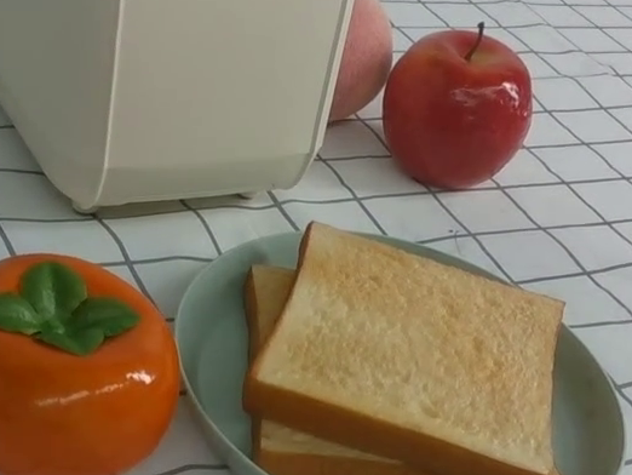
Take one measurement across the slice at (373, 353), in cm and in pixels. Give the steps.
Physical size ≈ 10.5 cm
Endpoints: (277, 322), (551, 412)
Size in the image = √((551 − 277)² + (412 − 322)²) = 288 px
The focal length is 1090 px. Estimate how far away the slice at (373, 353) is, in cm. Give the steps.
Depth = focal length × physical size ÷ size in the image = 1090 × 10.5 ÷ 288 = 39.7 cm
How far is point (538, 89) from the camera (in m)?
0.73
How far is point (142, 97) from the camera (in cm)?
44.0
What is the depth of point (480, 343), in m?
0.42
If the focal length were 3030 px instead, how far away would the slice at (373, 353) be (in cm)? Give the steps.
Depth = focal length × physical size ÷ size in the image = 3030 × 10.5 ÷ 288 = 110.5 cm
